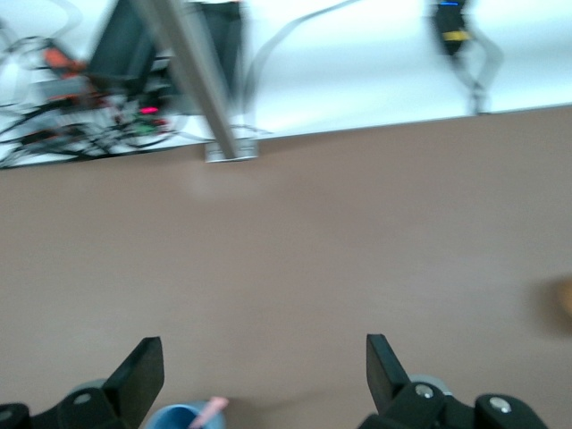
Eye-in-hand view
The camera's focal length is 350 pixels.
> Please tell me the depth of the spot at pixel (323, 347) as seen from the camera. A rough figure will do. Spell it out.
Fifty-one centimetres
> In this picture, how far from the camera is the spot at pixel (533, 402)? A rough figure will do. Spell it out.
Forty-seven centimetres
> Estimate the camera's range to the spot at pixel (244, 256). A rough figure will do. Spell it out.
Fifty-seven centimetres
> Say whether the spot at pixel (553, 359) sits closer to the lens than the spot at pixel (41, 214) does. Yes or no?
Yes
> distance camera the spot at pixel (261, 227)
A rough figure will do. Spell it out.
Fifty-eight centimetres
